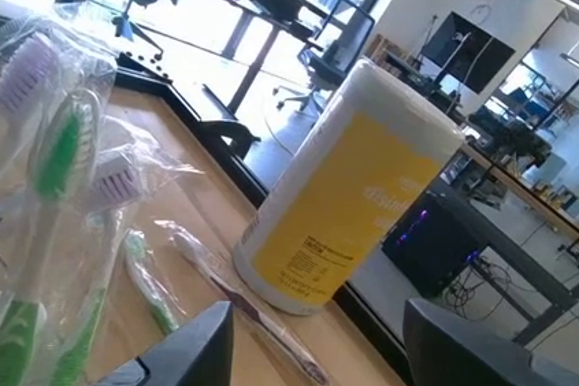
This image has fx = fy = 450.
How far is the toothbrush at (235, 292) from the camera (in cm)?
39.4
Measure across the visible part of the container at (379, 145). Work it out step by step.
Physical size ≈ 10.0 cm
Edge pixels: (293, 161), (387, 230)
Apparent size = √((387 - 293)² + (230 - 161)²) = 117 px
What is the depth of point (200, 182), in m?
0.515
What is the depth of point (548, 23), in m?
4.271
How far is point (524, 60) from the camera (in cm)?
427.7
